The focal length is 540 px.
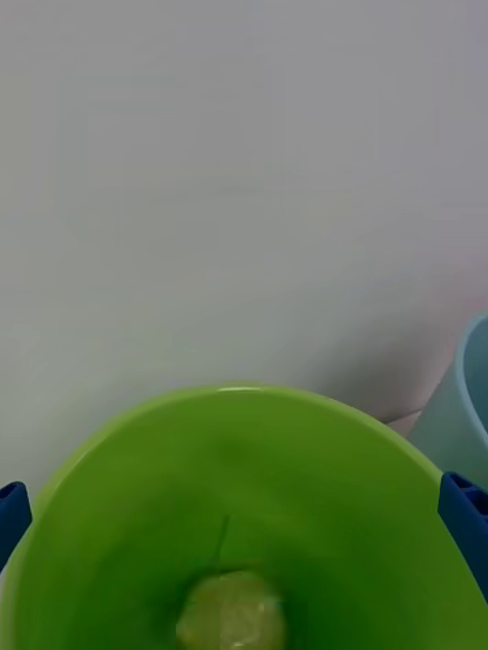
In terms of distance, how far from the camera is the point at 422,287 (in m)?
0.388

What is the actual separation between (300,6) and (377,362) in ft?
0.858

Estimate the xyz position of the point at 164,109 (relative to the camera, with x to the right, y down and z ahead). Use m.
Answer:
(-0.034, -0.093, 0.234)

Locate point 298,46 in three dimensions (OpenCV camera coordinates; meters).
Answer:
(0.024, -0.124, 0.242)

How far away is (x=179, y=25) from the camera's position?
216mm

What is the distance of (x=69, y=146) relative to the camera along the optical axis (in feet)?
0.746

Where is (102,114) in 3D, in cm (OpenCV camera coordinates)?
(-5.9, -8.7, 22.5)

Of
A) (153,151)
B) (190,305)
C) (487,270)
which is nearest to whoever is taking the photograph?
(153,151)

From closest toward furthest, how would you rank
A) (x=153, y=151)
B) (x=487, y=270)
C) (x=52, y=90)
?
(x=52, y=90), (x=153, y=151), (x=487, y=270)

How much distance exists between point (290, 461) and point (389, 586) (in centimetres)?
7.1

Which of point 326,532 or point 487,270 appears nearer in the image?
point 326,532

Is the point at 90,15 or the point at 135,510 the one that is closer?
the point at 90,15

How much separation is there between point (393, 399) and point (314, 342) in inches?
5.09

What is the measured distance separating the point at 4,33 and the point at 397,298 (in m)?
0.284

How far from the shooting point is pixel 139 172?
9.70 inches

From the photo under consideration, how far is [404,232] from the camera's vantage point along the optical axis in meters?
0.347

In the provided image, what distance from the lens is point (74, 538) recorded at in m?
0.207

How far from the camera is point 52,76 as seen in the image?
209mm

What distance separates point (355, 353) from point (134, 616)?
229 mm

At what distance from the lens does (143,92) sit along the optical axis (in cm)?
22.6

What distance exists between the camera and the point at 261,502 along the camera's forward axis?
0.923 feet

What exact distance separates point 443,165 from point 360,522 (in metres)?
0.212

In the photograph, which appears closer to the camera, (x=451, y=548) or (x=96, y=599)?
(x=451, y=548)
